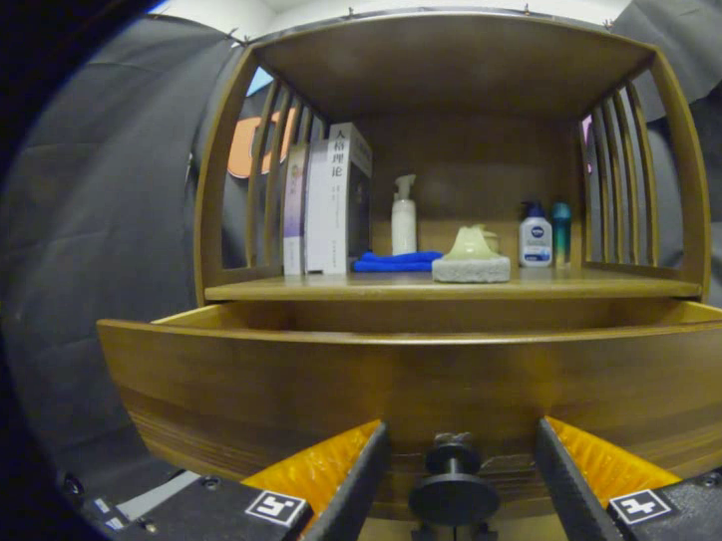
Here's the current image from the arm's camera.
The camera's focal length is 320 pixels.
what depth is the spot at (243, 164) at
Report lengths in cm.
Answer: 108 cm
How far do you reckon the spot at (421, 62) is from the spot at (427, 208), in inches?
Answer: 13 in
